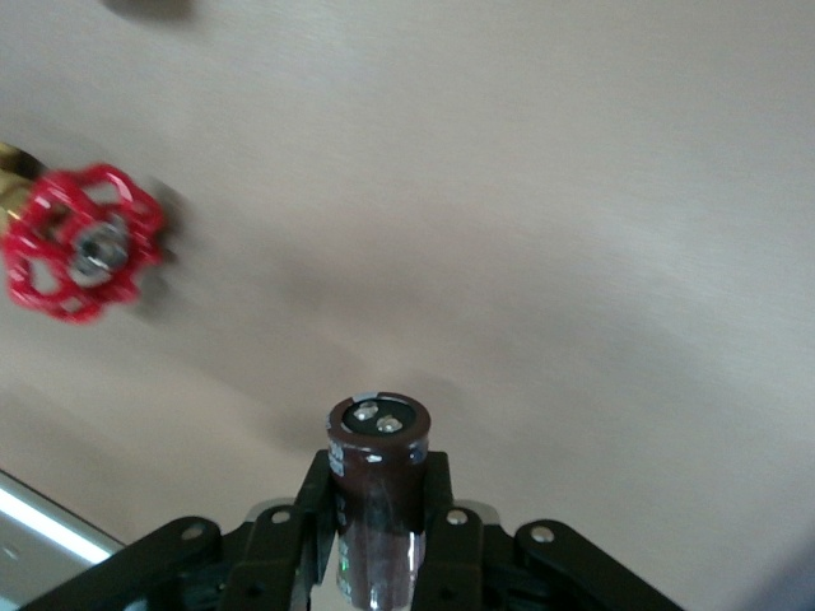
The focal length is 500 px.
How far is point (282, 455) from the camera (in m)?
0.21
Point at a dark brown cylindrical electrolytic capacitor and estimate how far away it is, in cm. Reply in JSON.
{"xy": [377, 429], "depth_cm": 14.0}
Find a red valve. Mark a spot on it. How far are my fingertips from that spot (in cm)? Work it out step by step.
Where the fingertips would meet: at (380, 497), depth: about 16.4 cm
Red valve: at (92, 245), depth: about 14.6 cm
Forward = object depth - fingertip depth = 14.6 - 16.4 = -1.8 cm
Right of the fingertips: about -8.5 cm
Down from the fingertips: about -8.2 cm
Straight-line distance = sqrt(forward^2 + right^2 + down^2) = sqrt((-1.8)^2 + (-8.5)^2 + (-8.2)^2) = 11.9 cm
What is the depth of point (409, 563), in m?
0.15
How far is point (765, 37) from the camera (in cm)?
16.2
